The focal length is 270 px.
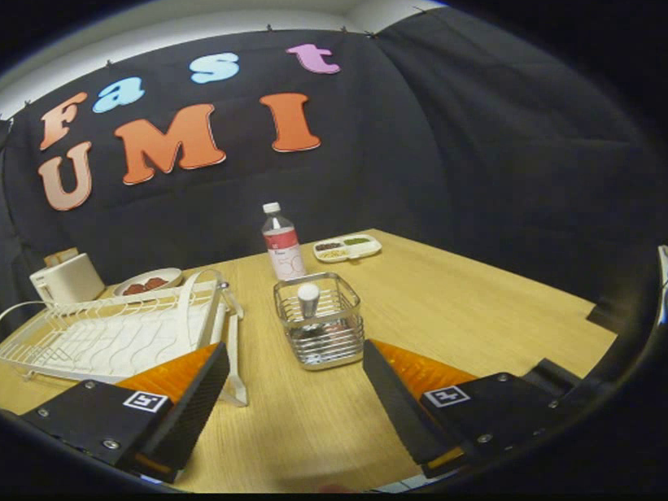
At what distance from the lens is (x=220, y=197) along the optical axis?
71.1 cm

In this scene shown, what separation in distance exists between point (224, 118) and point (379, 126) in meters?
0.496

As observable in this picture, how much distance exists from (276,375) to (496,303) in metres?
0.305

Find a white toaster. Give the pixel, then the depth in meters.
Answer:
(66, 280), 0.404 meters

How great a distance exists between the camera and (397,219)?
0.883m

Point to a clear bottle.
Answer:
(282,244)

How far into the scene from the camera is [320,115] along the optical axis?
0.736 meters

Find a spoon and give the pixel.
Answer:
[309,298]

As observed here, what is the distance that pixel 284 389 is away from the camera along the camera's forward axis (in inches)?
8.70

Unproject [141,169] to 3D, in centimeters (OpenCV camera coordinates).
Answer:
(-56.4, -29.2, 61.8)

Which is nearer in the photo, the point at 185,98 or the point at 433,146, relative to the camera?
the point at 185,98

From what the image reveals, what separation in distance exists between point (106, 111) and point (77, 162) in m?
0.228

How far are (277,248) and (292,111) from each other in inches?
21.52

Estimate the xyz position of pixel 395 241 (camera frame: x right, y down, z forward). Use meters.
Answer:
(0.169, -0.029, 0.713)

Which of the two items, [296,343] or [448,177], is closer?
[296,343]

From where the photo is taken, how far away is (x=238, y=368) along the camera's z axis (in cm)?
25.9

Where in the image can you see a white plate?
(164,276)

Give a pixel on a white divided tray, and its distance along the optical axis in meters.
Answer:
(347,247), 0.592 meters

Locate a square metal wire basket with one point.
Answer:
(327, 342)

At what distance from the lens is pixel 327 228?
823 mm

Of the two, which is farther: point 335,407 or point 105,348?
point 105,348

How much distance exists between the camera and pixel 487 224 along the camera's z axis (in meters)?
0.839

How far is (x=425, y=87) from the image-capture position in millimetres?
782
